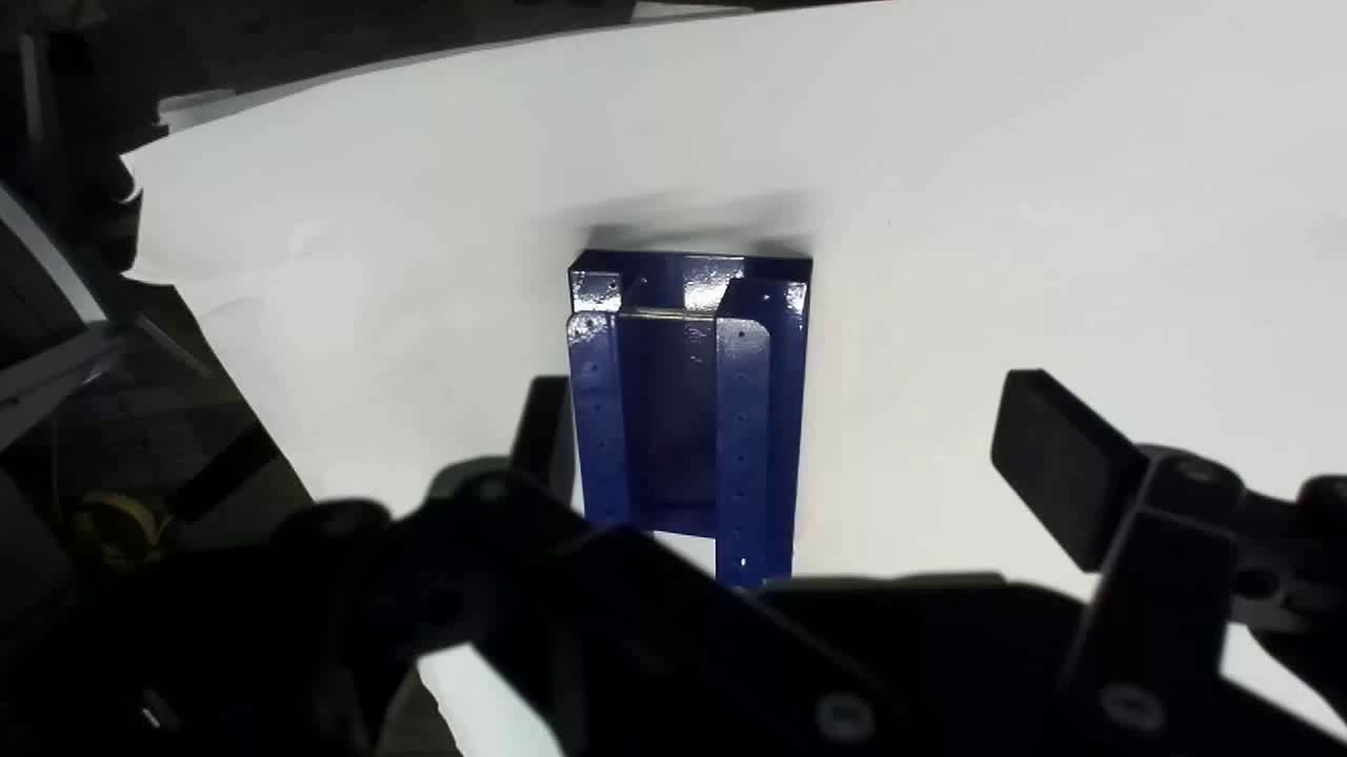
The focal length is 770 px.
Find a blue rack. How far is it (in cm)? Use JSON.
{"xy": [679, 421], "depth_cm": 42.1}
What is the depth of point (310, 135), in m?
0.438
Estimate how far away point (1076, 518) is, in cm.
13.6
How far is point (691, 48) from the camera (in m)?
0.372
